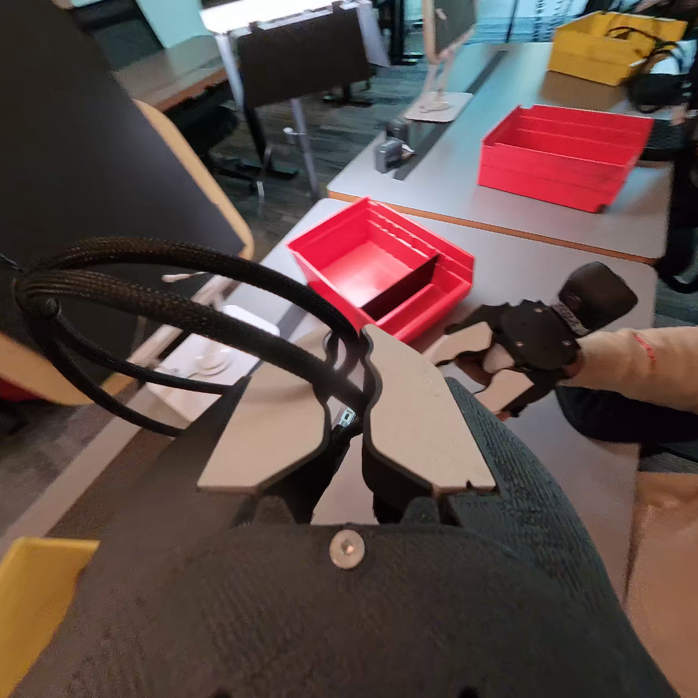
Please identify which of the surface at (72, 263) and the surface at (252, 76) is nearest the camera.
The surface at (72, 263) is nearer.
Please identify which of the surface at (629, 435) and the surface at (265, 15) is nearest the camera.
The surface at (265, 15) is nearer.
Please identify which of the surface at (681, 487) and the surface at (264, 335) is nearest the camera.
The surface at (264, 335) is nearer.
Looking at this photo, what's the depth of the surface at (110, 131)?
Around 13.4 inches.
Can you estimate how far the surface at (252, 76) is from the surface at (72, 263)?
Around 17.8 inches, point to point.
Using depth, how far is the surface at (629, 435) from the surface at (264, 335)?
roughly 20.8 inches
